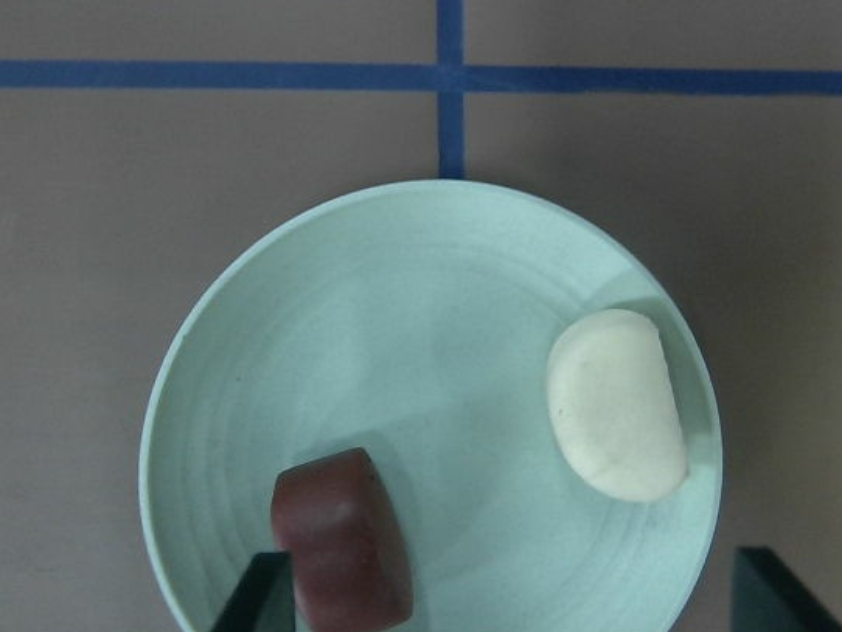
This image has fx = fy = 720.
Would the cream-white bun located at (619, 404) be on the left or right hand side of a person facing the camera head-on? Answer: left
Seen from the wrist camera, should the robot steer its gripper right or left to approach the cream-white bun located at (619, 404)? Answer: right
